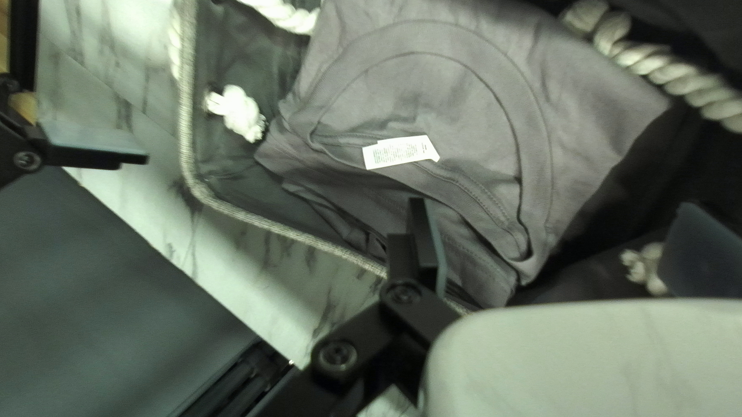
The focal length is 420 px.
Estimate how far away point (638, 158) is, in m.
0.246
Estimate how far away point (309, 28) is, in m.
0.301
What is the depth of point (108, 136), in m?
0.206
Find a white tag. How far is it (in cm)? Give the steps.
Position in the image: (395, 151)
Edge pixels: (363, 156), (434, 147)
Apparent span = √((434 − 363)² + (156 − 147)²) = 72 px
Real span ≈ 4.9 cm
Distance from the camera = focal length × real span / apparent span = 420 × 4.9 / 72 = 28.6 cm
